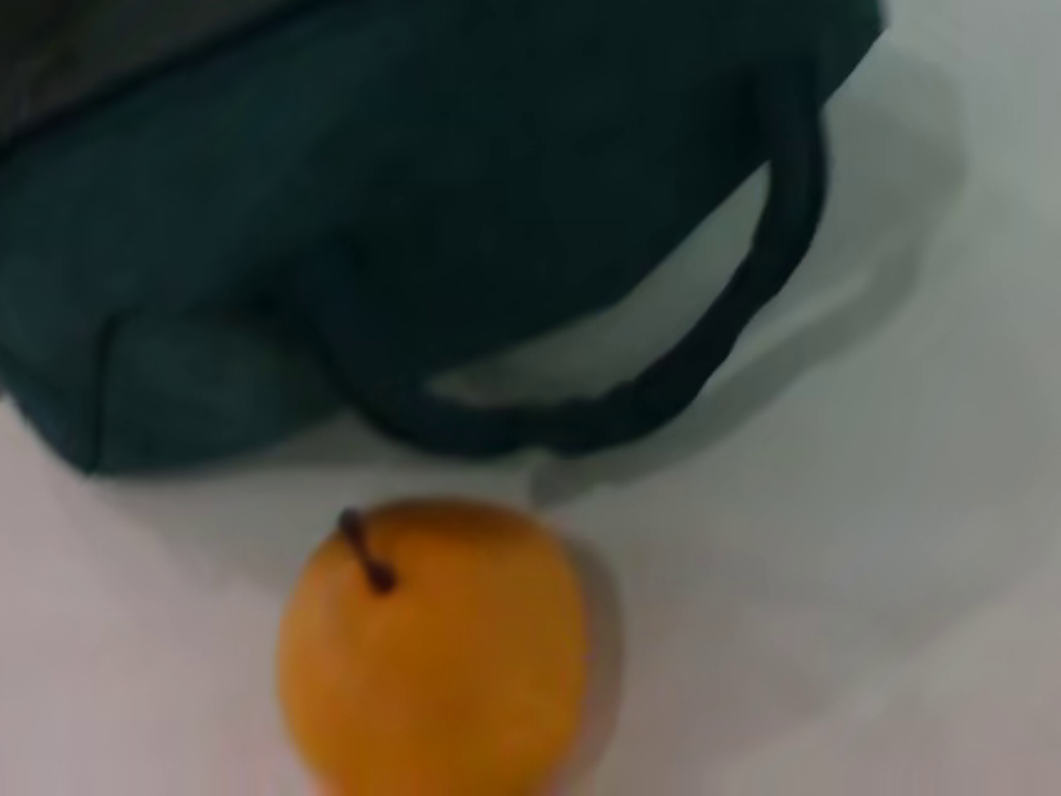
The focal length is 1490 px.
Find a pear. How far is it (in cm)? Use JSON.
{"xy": [434, 653], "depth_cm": 32.2}
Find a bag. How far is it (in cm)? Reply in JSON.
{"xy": [367, 107], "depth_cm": 28.6}
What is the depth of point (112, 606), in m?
0.397
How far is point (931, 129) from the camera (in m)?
0.475
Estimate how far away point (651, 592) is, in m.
0.385
